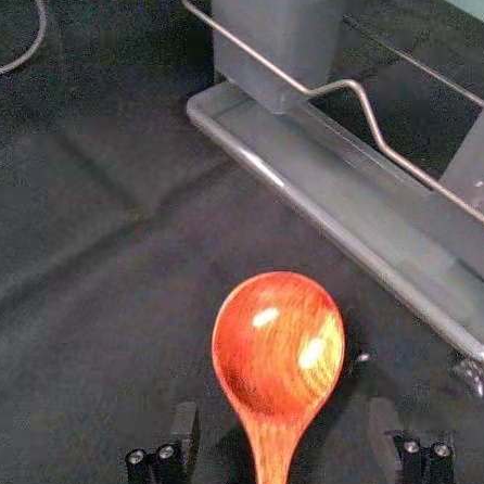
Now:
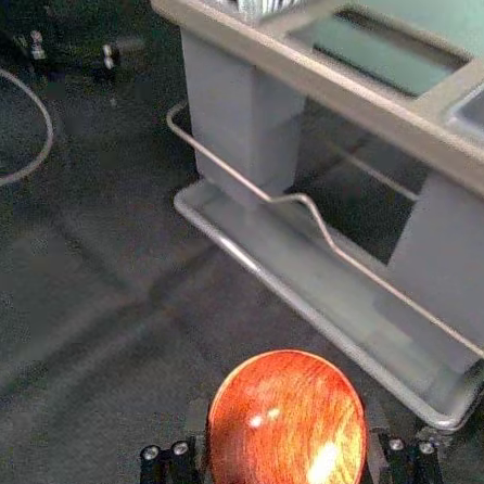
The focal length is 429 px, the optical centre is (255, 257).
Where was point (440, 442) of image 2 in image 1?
[480, 376]
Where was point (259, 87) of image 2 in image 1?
out of view
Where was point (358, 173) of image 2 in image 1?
[393, 87]
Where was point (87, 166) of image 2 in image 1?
[85, 66]
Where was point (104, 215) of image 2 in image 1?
[106, 121]
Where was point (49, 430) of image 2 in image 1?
[47, 350]
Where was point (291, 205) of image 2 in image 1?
[319, 116]
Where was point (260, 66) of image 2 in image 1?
out of view
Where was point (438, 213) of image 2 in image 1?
out of view
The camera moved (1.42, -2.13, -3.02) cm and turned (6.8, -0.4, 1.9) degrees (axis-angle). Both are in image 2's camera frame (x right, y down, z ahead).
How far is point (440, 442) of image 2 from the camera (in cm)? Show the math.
Same point in image 1: (480, 376)
Lens distortion: small
Corrected for the turn = (480, 376) rotated by (-6.8, 0.4, -1.9) degrees = (498, 425)
Parallax in x = 498 − 440 = 58 px
Pixels from centre = 498 − 255 = 243 px
Depth = (focal length × move right − pixels from centre × move ahead) ÷ parallax = (429 × 1.42 − 243 × (-3.02)) ÷ 58 = (609.18 − (-733.86)) ÷ 58 = 1343.04 ÷ 58 = 23.2 cm
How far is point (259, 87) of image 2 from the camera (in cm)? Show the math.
Same point in image 1: out of view, so can't triangulate
Depth ≈ 20.5 cm
